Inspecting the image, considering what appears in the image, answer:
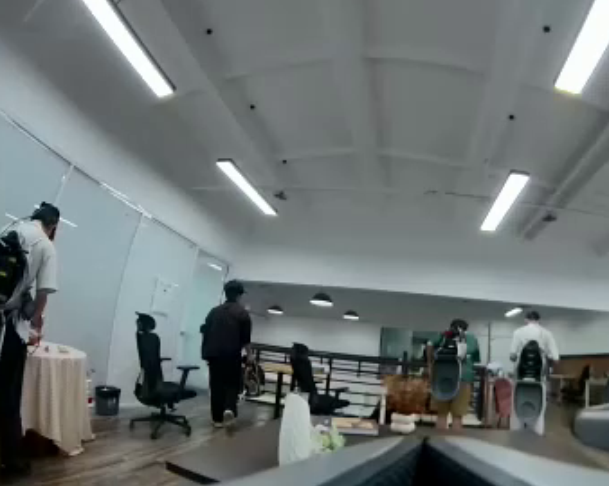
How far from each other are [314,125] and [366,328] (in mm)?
4116

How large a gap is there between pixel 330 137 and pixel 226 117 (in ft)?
4.21

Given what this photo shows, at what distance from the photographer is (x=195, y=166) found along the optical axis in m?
4.23

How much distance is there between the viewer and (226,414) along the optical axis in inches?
129.13

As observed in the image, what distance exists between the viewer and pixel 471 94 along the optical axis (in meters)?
2.37

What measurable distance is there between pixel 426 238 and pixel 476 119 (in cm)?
214.7

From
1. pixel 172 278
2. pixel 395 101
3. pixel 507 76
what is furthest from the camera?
pixel 172 278

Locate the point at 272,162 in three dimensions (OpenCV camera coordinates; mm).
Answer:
(-478, -1148, 4173)

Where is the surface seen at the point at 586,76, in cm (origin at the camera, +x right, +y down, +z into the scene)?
(155.5, -119.7, 101.7)

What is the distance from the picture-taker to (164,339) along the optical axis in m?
3.80

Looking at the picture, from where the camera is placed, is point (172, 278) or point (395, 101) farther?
point (172, 278)

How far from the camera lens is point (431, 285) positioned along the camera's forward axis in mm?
3890

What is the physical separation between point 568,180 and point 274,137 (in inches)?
151.24

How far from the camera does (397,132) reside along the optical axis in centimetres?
323.8

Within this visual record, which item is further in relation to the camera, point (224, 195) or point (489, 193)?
point (224, 195)

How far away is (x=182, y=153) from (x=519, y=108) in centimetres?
415.4

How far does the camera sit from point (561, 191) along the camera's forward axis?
249.6 cm

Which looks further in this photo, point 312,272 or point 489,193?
point 312,272

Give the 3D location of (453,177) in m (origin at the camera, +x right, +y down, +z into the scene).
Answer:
(1.971, -1.007, 3.436)

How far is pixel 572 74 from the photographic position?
3.542 feet

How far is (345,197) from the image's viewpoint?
458.9 centimetres

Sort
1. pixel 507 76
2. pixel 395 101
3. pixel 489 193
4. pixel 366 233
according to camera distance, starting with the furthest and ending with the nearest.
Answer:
pixel 366 233, pixel 489 193, pixel 395 101, pixel 507 76

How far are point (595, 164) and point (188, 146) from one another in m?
5.12
